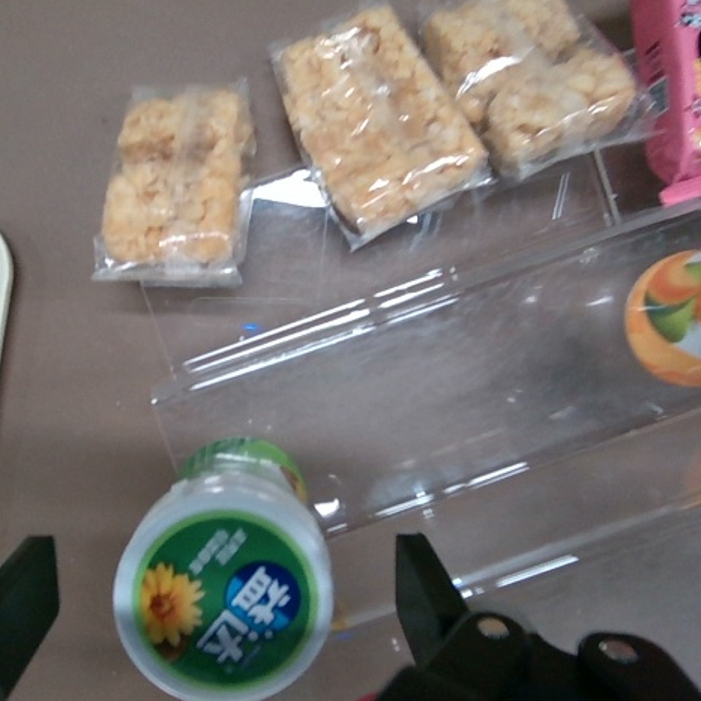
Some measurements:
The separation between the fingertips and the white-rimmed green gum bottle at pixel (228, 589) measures 1.6 cm.
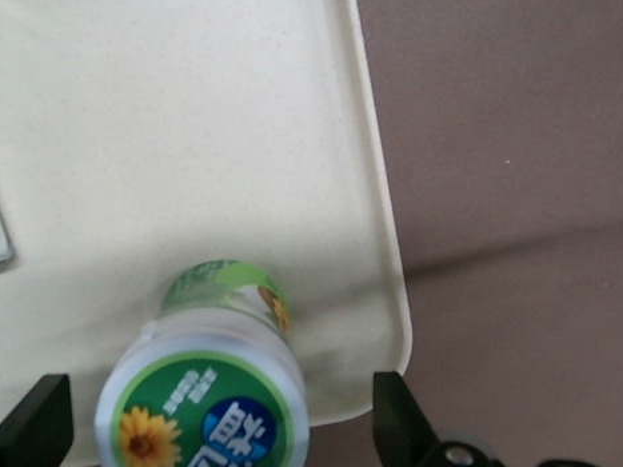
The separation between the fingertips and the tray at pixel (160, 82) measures 11.2 cm.
